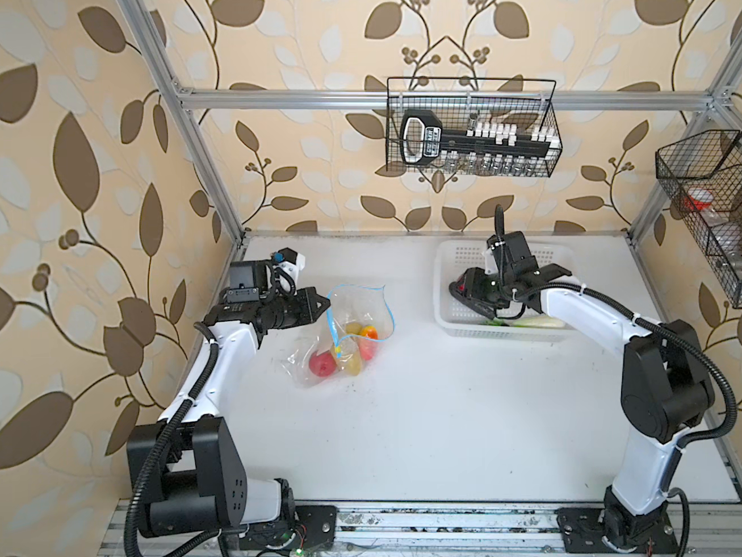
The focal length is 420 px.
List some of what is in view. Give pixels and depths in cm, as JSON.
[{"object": "red capped clear bottle", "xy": [699, 199], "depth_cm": 82.1}, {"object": "aluminium base rail", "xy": [368, 543], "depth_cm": 73.9}]
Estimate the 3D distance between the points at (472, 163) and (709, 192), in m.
0.51
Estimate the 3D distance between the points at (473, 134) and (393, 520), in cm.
75.2
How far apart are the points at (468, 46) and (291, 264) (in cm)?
57.3
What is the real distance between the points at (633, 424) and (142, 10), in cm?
110.3
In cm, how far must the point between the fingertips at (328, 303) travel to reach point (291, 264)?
12.2
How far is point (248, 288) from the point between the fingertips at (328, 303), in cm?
21.4
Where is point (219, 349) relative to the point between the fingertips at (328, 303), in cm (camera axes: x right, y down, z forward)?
-7.6, 3.9, -32.0
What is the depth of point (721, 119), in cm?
90.9
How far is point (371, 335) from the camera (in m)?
0.94
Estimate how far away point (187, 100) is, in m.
0.93
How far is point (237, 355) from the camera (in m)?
0.55
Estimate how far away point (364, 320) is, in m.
0.99
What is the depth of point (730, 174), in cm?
85.6
